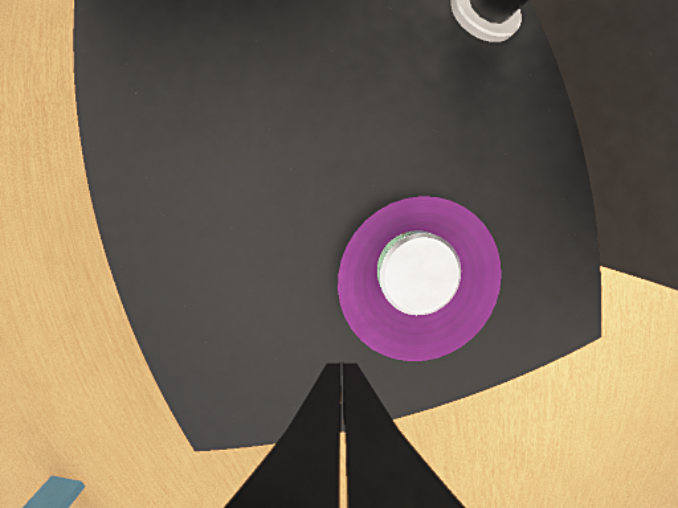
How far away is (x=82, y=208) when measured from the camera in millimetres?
942

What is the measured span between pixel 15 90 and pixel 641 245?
223.3 cm

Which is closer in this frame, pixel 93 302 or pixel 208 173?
pixel 208 173

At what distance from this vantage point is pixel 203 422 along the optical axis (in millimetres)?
398

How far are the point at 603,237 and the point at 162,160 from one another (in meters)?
0.86

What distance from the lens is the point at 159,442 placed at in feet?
3.60

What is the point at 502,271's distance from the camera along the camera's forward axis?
0.36 metres

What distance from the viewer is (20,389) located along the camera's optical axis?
1.09m

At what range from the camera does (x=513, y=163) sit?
0.34 meters

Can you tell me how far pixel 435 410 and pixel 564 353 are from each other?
0.79 m

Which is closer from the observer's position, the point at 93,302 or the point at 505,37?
the point at 505,37

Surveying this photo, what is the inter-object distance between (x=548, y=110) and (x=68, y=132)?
1426 mm

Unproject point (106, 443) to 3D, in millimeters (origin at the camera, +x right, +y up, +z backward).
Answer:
(-1096, -896, -1112)

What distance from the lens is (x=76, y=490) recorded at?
1103 millimetres

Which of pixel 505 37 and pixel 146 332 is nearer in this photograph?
pixel 505 37

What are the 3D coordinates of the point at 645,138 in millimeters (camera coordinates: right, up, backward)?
(555, 210, -391)

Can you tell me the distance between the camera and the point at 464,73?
0.33m
